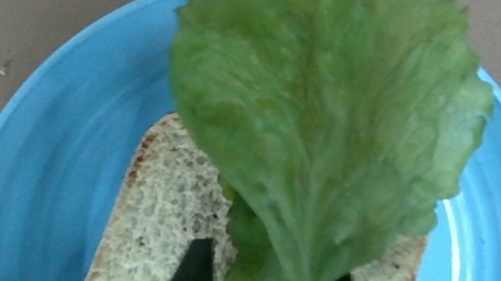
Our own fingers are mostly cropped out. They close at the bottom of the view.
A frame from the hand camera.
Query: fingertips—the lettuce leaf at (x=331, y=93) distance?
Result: Estimated at 7.6 cm.
